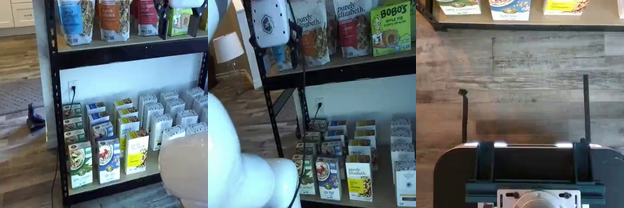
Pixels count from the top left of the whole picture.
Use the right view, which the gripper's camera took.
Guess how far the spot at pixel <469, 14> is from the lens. 0.916 meters
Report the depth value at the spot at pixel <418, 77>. 0.996 meters
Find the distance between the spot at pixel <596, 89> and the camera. 0.991 meters
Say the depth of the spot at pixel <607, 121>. 0.988 meters
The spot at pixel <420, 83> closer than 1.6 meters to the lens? yes
